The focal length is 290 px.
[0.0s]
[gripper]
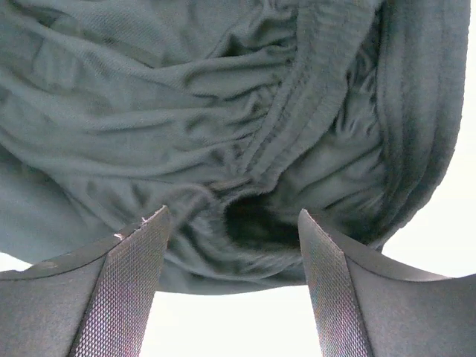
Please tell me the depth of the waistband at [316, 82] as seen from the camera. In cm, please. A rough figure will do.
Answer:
18 cm
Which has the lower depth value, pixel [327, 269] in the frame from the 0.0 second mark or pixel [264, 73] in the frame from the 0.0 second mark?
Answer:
pixel [327, 269] in the frame from the 0.0 second mark
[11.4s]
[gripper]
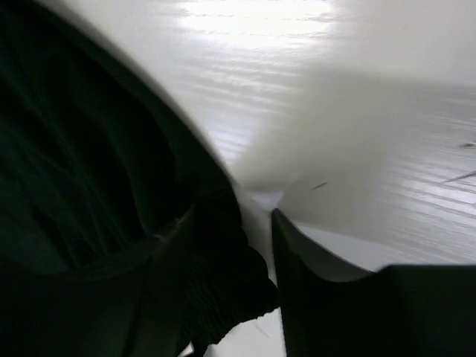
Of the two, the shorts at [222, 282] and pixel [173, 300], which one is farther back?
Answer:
the shorts at [222, 282]
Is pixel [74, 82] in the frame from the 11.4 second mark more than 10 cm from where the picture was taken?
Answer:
yes
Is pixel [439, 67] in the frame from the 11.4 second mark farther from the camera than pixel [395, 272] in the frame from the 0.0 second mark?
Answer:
yes
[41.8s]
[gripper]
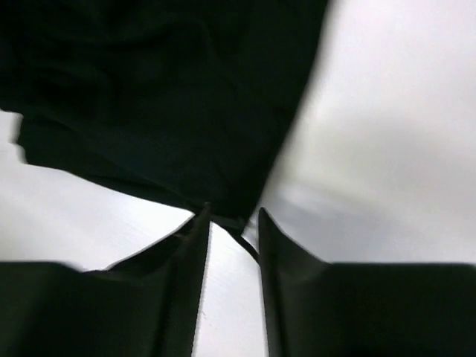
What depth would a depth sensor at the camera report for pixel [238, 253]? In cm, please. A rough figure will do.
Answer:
24 cm
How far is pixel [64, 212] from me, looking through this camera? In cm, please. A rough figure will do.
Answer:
27 cm
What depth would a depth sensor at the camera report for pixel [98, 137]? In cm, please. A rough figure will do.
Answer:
23 cm
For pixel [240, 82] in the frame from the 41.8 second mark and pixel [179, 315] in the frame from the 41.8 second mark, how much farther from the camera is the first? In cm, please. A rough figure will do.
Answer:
12 cm
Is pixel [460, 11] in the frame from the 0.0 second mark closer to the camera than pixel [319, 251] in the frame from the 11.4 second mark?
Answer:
no
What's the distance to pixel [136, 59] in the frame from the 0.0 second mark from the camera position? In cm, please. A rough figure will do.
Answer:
19 cm
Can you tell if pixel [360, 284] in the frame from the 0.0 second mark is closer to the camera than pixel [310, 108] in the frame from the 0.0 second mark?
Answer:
yes
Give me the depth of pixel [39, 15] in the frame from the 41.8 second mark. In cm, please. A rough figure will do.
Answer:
23 cm
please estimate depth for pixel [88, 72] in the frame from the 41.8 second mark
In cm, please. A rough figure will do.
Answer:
23 cm
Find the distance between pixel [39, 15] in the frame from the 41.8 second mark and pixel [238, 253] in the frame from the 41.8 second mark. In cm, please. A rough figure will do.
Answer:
25 cm
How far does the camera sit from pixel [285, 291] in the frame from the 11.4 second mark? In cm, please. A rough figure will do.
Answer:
10 cm
